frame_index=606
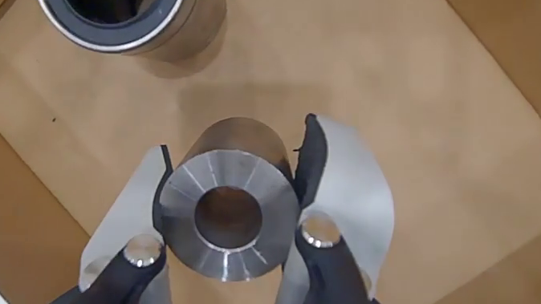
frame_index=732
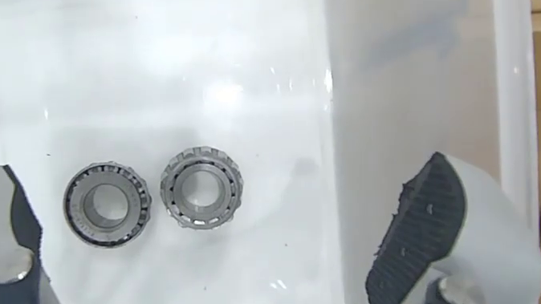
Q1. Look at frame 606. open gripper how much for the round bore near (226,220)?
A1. 0.018 m

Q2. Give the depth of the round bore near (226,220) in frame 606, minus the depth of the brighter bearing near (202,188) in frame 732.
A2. -0.074 m

